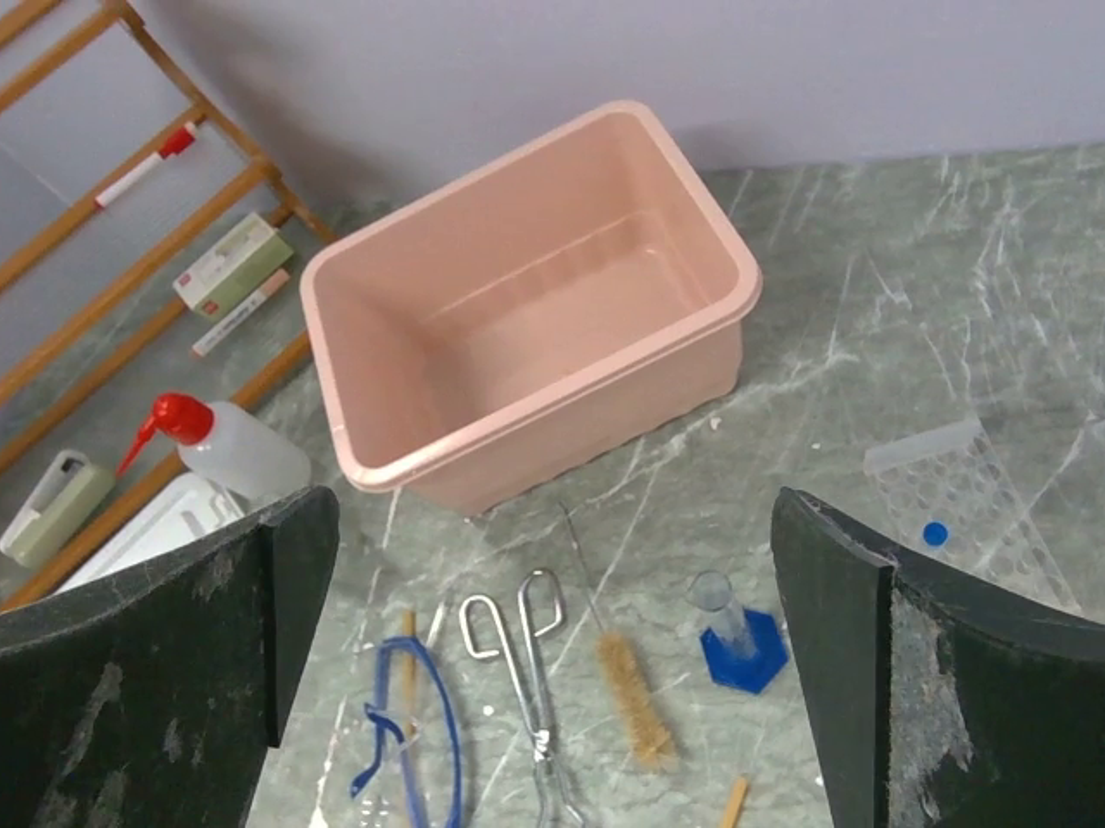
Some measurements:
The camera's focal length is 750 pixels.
The physical width of the pink plastic tub comes out to 11 inches.
The direct distance between the pink plastic tub at pixel <524, 311> and the bottle at pixel <235, 449> works out to 10 inches.
